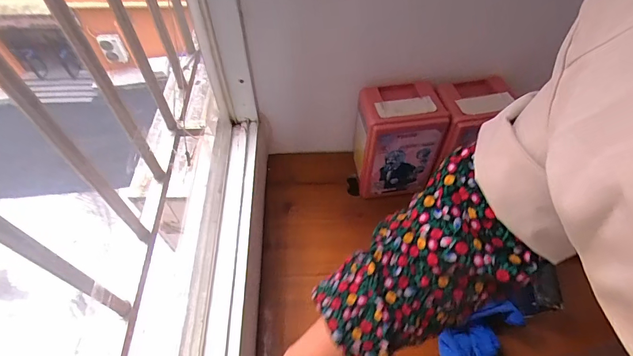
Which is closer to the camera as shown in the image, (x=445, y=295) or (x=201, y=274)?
(x=445, y=295)

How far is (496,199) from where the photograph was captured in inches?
10.41

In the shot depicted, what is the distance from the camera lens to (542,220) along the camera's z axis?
24.5 centimetres

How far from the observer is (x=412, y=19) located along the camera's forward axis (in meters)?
0.575

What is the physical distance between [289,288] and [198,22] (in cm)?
47.2

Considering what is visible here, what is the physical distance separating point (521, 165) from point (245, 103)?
0.548 metres

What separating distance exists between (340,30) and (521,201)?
1.282 ft

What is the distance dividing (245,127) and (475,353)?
0.553m

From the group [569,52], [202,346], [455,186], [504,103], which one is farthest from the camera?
[504,103]

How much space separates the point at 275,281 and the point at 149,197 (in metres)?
0.292

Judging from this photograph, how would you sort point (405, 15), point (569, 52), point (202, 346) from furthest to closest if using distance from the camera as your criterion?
point (405, 15), point (202, 346), point (569, 52)

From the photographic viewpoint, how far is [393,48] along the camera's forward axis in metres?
0.651

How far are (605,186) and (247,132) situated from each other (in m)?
0.622

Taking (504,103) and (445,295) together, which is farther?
(504,103)

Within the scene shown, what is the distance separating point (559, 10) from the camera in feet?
2.153

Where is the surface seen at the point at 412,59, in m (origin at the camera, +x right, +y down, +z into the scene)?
(0.185, -0.228, 0.707)

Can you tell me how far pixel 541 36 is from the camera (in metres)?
0.675

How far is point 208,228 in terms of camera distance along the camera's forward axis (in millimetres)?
595

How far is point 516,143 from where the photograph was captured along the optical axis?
25.5 cm

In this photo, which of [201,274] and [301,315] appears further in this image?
[301,315]

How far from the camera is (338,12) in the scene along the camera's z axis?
0.482 m

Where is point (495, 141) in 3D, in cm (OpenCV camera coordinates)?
(13.4, -2.7, 27.4)

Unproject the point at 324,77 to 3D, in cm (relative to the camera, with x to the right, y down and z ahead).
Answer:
(1.6, -19.3, 70.4)
